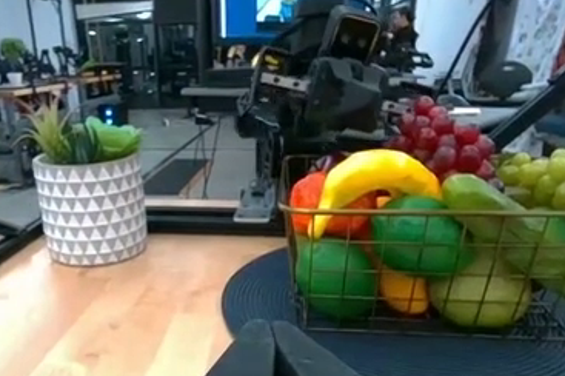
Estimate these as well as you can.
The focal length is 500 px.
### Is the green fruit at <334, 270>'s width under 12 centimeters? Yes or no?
Yes

